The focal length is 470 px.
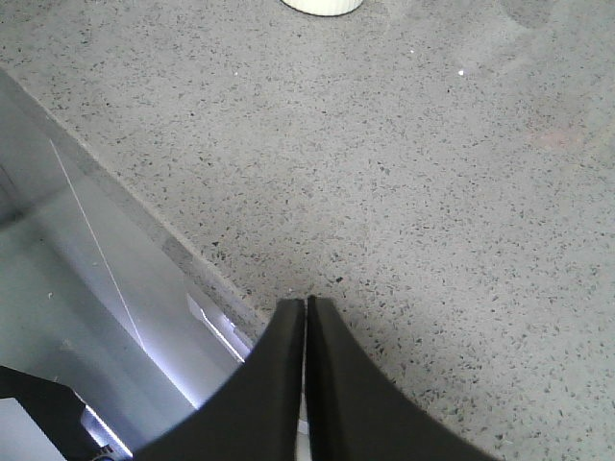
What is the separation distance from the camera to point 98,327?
1.047 m

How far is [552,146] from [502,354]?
158 millimetres

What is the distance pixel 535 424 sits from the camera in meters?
0.216

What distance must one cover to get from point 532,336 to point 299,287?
12.0 cm

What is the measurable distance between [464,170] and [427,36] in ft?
0.427

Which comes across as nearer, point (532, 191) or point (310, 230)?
point (310, 230)

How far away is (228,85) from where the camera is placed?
0.308m

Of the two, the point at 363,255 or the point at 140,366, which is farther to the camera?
the point at 140,366

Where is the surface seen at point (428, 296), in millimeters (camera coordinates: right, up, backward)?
(63, -39, -243)

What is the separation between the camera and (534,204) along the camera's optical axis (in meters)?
0.287

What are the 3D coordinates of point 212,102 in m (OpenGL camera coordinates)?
(-0.058, 0.074, -0.298)

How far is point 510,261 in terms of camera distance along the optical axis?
262 mm

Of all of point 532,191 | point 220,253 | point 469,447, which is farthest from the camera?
point 532,191

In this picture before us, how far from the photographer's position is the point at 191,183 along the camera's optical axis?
263 mm

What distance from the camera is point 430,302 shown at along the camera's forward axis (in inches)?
9.51

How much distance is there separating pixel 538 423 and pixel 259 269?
0.482 ft

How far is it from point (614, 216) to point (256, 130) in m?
0.225

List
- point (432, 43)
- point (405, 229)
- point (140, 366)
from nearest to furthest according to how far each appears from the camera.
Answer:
point (405, 229) < point (432, 43) < point (140, 366)

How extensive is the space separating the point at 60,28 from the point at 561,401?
14.32 inches

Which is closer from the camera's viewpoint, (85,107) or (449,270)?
(449,270)

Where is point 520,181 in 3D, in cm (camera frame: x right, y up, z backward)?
(13.4, 2.4, -29.6)

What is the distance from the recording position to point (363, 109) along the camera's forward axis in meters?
0.312

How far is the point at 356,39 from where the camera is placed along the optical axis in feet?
1.149
